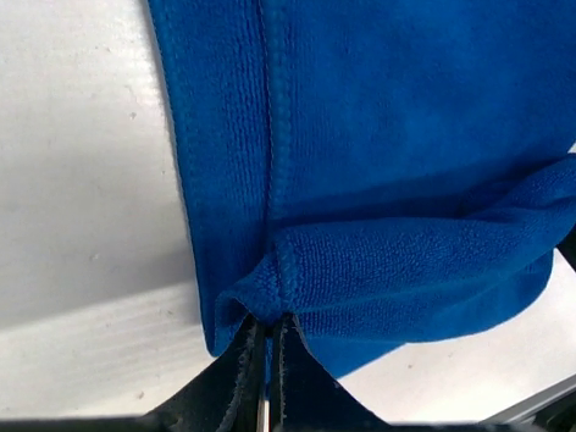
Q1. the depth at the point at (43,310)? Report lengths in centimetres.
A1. The depth is 14.2 cm.

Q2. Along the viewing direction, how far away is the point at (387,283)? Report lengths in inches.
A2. Maybe 5.9 in.

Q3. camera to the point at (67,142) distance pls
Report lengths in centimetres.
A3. Estimated at 12.1 cm.

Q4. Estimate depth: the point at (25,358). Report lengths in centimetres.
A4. The point at (25,358) sits about 14.8 cm away.

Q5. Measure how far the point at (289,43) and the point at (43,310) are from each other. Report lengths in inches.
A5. Somewhere around 4.1 in.

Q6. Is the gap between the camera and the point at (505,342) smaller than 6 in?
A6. no

